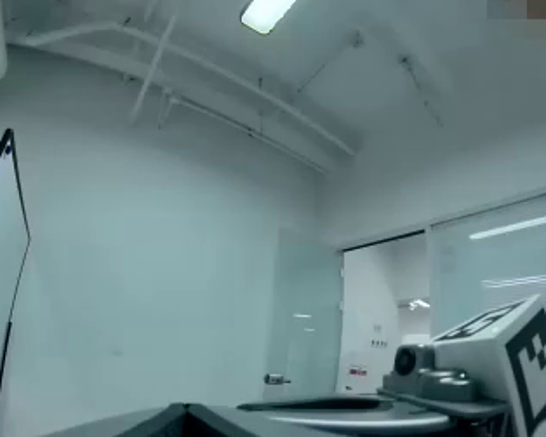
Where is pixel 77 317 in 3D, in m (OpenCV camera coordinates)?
(-1.229, 0.614, 1.276)

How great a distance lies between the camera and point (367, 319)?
283.2 cm

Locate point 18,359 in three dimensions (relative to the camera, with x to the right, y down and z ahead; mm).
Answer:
(-1505, 825, 932)

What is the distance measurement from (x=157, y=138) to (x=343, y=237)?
1.986 metres

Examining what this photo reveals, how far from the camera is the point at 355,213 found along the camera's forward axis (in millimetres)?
2749

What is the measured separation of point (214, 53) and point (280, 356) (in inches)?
104.35

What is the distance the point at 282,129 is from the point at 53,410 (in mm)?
3018

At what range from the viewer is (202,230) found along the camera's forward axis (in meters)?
2.094

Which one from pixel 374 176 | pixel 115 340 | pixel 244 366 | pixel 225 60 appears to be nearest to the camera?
pixel 115 340

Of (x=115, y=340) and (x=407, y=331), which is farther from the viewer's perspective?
(x=407, y=331)

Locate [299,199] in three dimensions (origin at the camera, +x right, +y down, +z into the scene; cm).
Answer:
(29.1, -20.7, 299.1)

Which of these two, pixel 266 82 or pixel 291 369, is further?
pixel 266 82

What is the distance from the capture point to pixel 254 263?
91.70 inches

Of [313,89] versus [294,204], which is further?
[294,204]

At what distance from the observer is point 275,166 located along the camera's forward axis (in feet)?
9.548

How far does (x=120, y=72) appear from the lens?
6.825ft

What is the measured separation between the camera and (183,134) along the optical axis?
2.287 metres

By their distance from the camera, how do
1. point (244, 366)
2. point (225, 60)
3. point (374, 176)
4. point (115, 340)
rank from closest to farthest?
point (115, 340)
point (244, 366)
point (225, 60)
point (374, 176)

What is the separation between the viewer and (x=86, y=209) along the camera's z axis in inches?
60.49

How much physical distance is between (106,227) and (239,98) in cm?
161.9

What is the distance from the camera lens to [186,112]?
240.3cm

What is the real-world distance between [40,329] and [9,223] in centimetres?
94.0

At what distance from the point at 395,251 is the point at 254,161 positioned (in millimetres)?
1899
